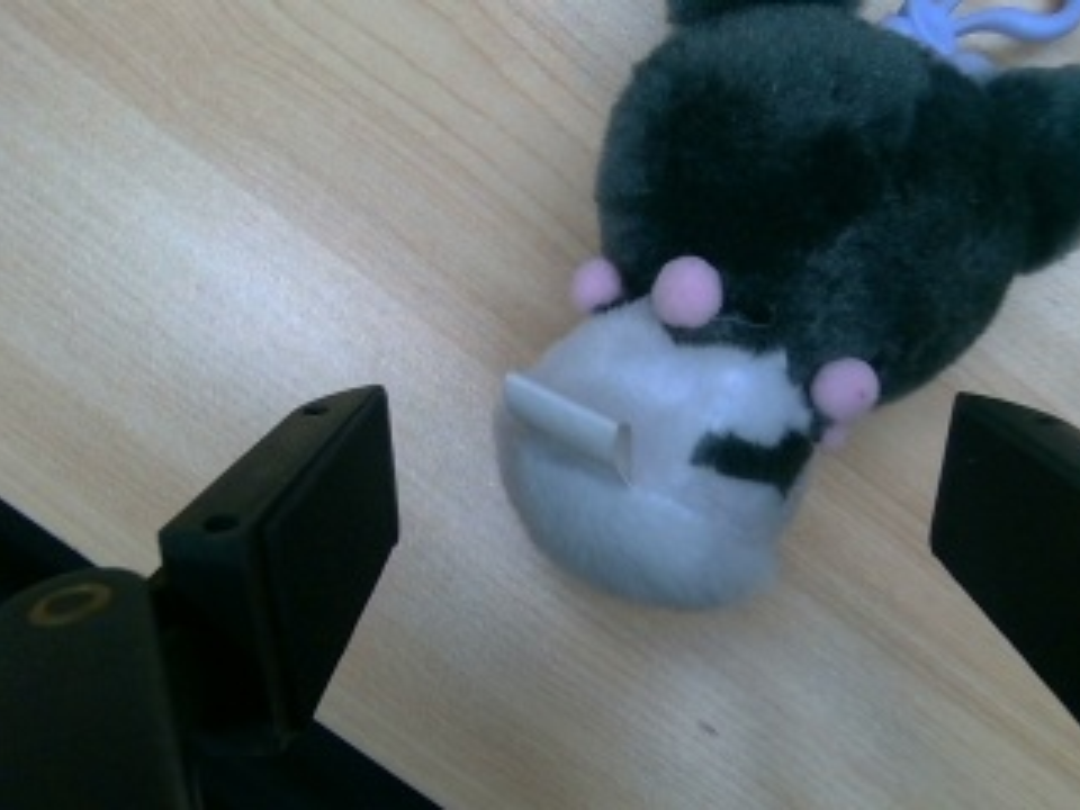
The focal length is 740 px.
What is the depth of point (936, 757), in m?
0.163
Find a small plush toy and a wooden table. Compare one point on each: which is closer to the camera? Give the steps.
Small plush toy: pixel (767, 322), depth ≈ 10.8 cm
Wooden table: pixel (143, 204), depth ≈ 15.6 cm
Compare the depths: 10.8 < 15.6
Answer: small plush toy
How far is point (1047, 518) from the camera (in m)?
0.080
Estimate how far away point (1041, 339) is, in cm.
15.0
